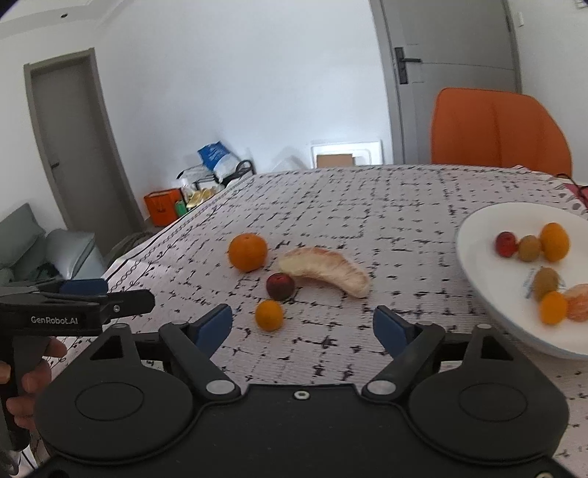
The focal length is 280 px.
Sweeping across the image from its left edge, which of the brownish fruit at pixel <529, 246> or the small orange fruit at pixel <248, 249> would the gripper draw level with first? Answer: the small orange fruit
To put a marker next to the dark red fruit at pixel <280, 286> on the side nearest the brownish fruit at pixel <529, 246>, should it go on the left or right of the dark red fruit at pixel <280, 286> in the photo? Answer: right
